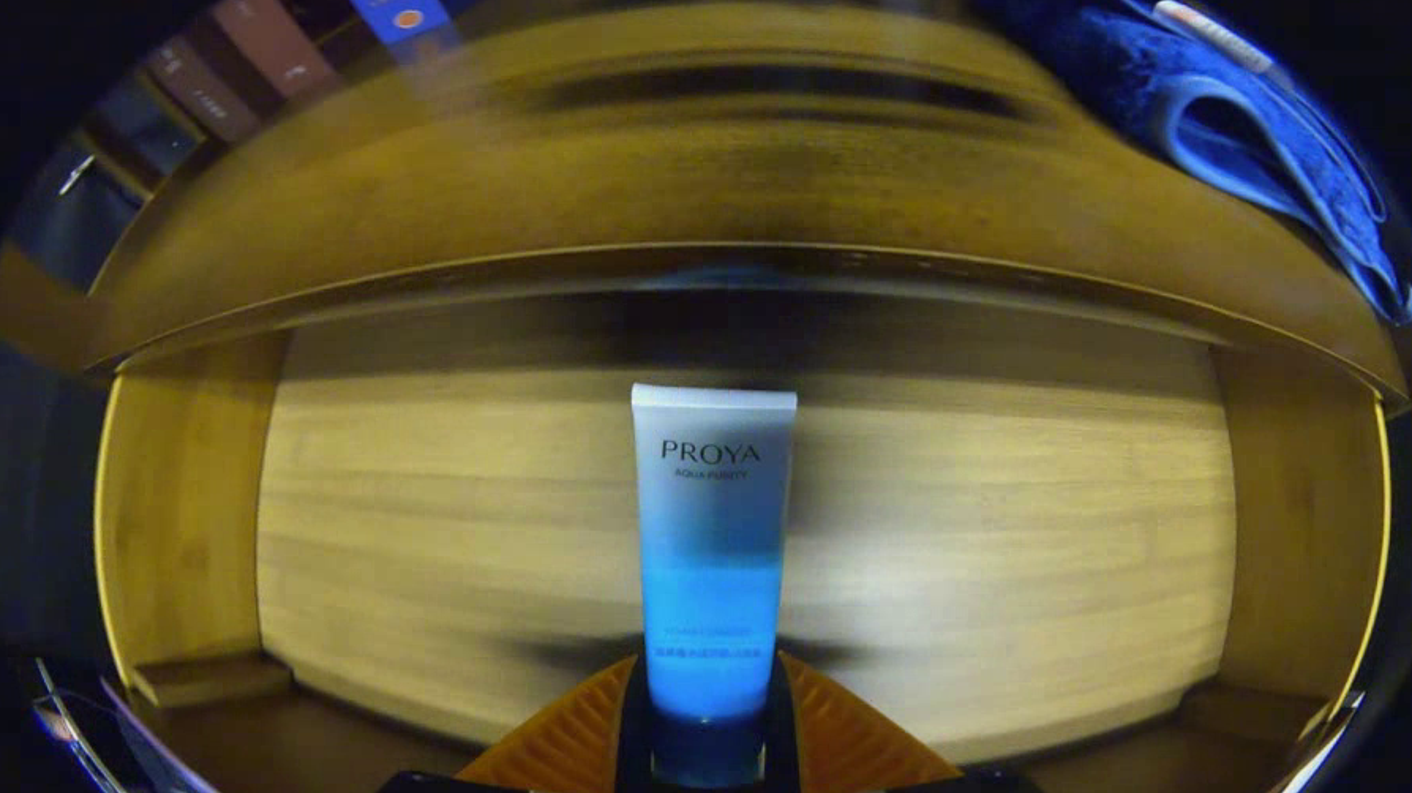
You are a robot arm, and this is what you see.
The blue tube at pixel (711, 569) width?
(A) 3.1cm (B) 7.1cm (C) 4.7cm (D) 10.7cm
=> A
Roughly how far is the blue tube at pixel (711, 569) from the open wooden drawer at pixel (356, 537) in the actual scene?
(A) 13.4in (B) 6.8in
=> B
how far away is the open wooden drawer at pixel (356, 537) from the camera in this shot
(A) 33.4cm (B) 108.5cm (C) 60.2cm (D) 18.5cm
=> D
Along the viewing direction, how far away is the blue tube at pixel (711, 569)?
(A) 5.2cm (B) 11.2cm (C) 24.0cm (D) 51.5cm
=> B
